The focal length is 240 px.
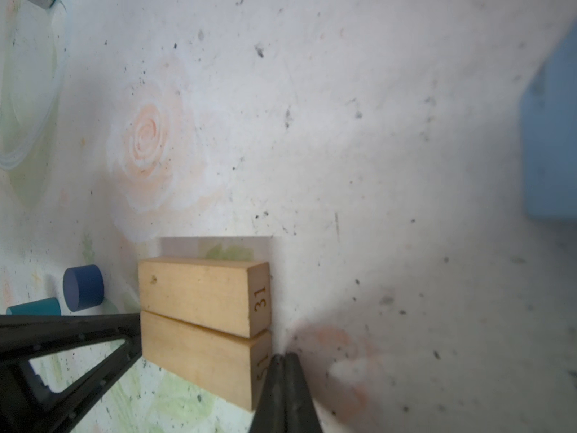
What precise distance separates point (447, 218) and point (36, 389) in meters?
0.194

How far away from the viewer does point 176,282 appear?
0.356 ft

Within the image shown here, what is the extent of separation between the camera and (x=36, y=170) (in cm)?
24.6

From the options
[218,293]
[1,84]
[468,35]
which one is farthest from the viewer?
[1,84]

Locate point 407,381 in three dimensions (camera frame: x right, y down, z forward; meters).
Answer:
(0.037, 0.048, 0.074)

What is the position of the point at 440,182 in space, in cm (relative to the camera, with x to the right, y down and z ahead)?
(4.3, -0.9, 7.0)

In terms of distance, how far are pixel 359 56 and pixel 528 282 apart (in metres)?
0.077

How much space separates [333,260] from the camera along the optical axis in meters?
0.086

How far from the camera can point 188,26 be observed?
0.408 ft

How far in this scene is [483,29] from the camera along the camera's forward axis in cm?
6.6

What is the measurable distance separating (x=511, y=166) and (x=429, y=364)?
0.056m

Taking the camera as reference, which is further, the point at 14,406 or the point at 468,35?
the point at 14,406

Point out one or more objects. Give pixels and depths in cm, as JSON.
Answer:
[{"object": "dark blue cylinder", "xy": [83, 287], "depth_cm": 16.5}]

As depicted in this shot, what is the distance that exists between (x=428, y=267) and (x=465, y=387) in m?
0.032

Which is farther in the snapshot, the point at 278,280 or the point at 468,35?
the point at 278,280

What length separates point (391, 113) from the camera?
0.077 meters

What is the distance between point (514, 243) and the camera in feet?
0.204

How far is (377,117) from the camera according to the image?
0.259 ft
